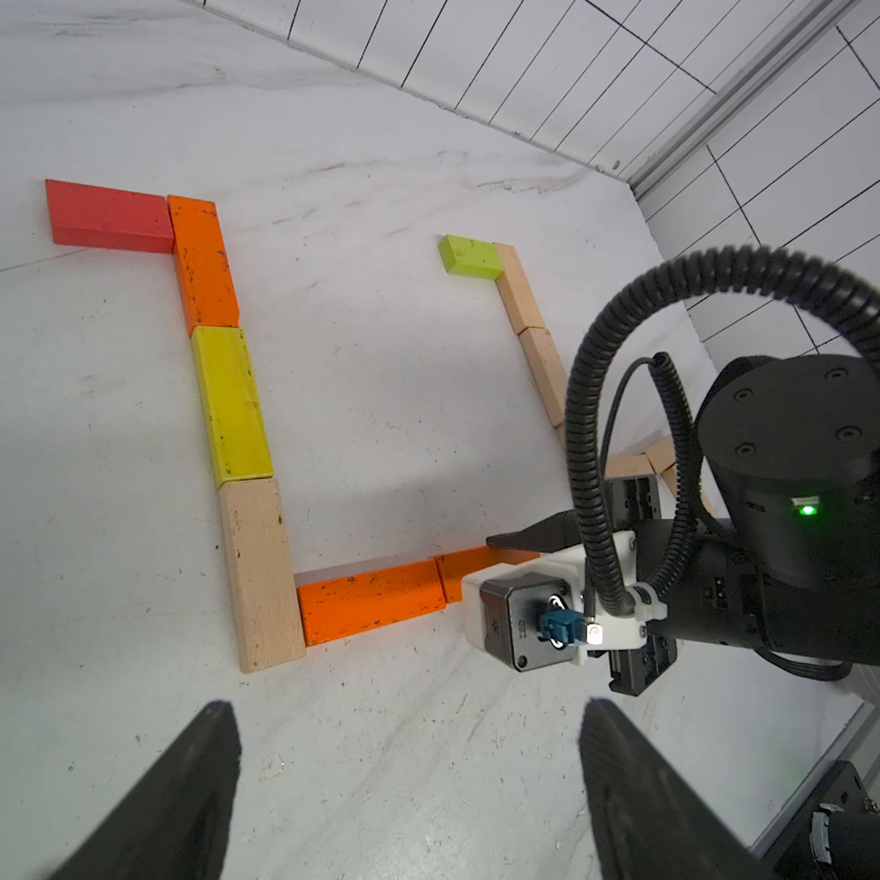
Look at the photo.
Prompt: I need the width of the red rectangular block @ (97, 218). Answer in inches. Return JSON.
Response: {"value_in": 1.3}

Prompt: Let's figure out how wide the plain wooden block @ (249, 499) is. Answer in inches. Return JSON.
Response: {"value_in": 1.2}

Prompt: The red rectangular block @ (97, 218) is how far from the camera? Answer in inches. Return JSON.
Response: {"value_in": 10.6}

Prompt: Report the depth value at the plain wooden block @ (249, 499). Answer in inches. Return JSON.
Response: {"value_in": 10.2}

